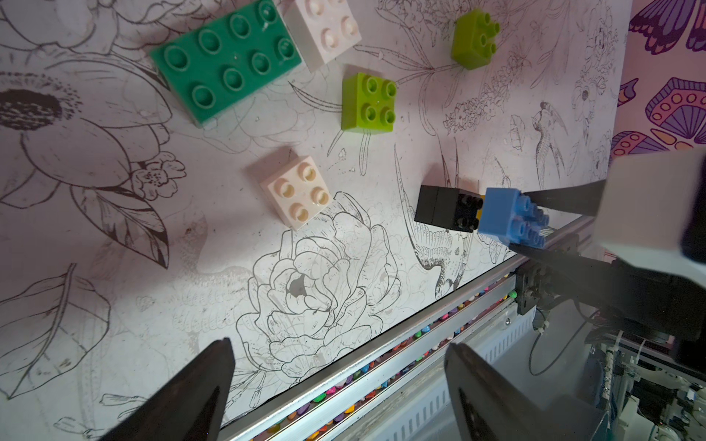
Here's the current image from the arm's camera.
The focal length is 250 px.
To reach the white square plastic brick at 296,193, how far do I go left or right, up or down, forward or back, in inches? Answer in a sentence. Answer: For the tool tip to get to the white square plastic brick at 296,193, move it 1.0 inches left, 1.4 inches up and 2.7 inches forward.
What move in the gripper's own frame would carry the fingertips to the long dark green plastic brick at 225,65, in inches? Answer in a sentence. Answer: Your fingertips get to the long dark green plastic brick at 225,65 if you move the hand 2.2 inches left, 3.7 inches up and 2.9 inches forward.
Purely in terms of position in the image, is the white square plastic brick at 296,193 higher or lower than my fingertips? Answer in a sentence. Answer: In the image, the white square plastic brick at 296,193 appears higher than the fingertips.
